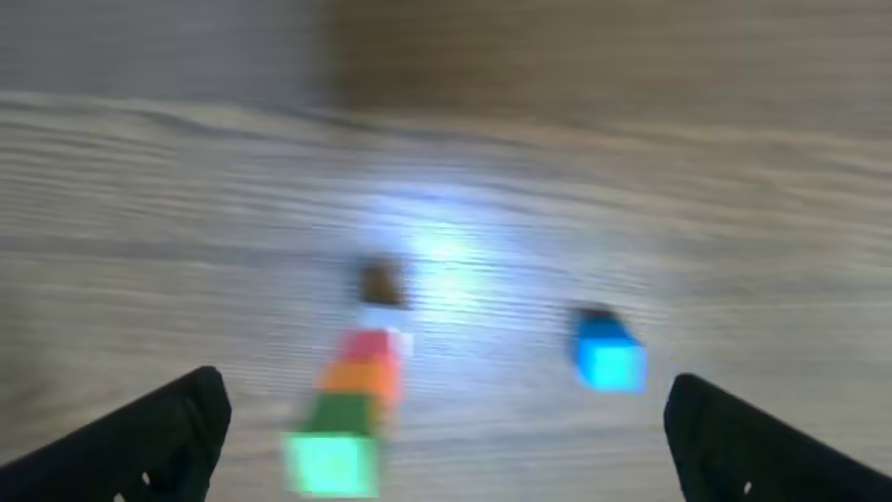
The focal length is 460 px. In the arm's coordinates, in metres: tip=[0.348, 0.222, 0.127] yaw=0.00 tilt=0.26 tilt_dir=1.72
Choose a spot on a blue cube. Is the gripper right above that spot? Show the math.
Blue cube: at (611, 353)
Where the gripper would land: (458, 247)
Offset right in the image ≈ 0.078 m
Offset up in the image ≈ -0.047 m
Image right, in the arm's axes = (cos(yaw), sin(yaw)) = (cos(0.00), sin(0.00)) = (1.000, 0.000)
Image up, in the arm's axes = (-sin(yaw), cos(yaw)) = (0.000, 1.000)
Move = offset right × image right + offset up × image up = 0.078 × (1.000, 0.000) + (-0.047) × (0.000, 1.000) = (0.078, -0.047) m
New position = tip + move = (0.348, 0.222) + (0.078, -0.047) = (0.426, 0.175) m
Distance to move = √(0.078² + (-0.047)²) = 0.091 m
Lined up (within 0.02 m)? 0.091 ≥ 0.02, so no
